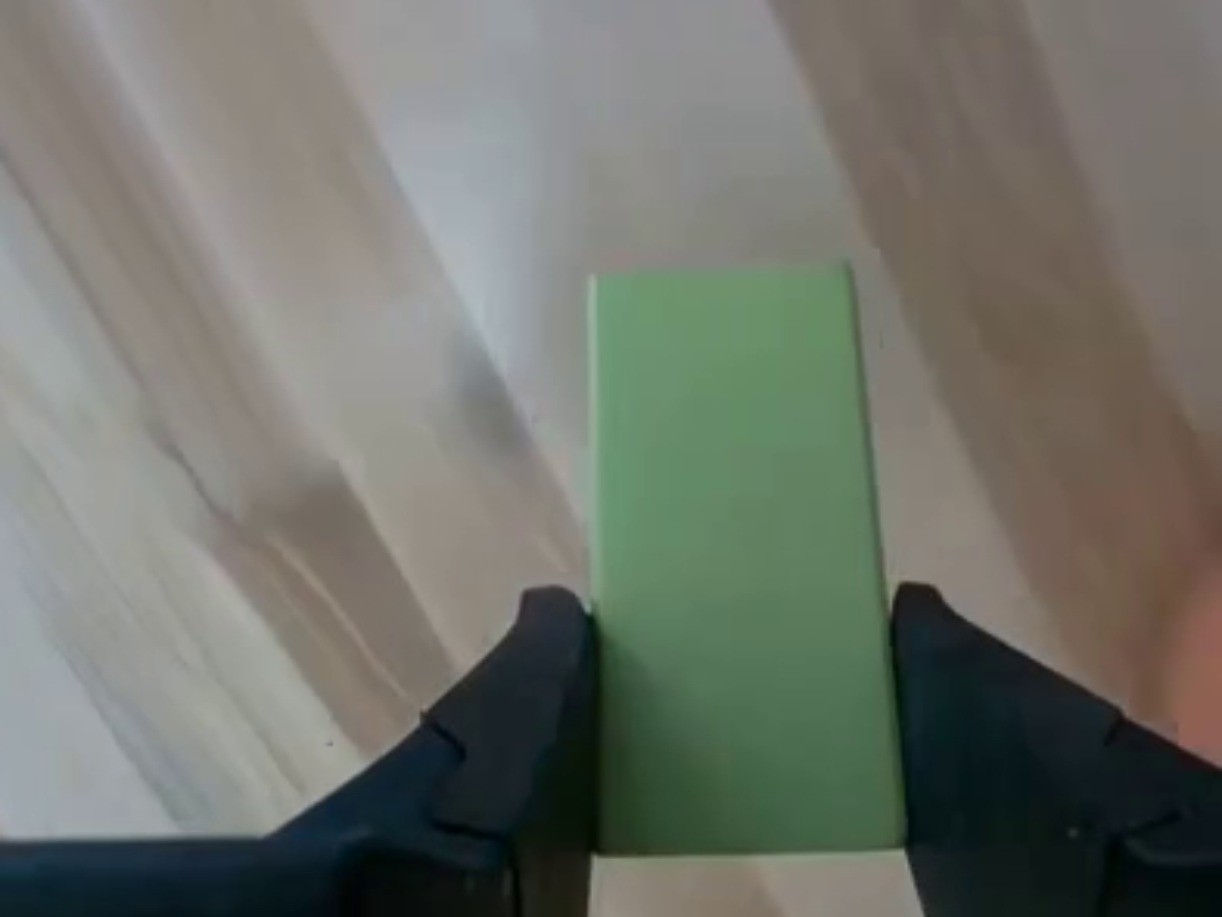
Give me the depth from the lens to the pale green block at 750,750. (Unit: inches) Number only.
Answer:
3.7
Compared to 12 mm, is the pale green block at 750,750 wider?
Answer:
Yes.
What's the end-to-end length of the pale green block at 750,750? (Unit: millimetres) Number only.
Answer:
60
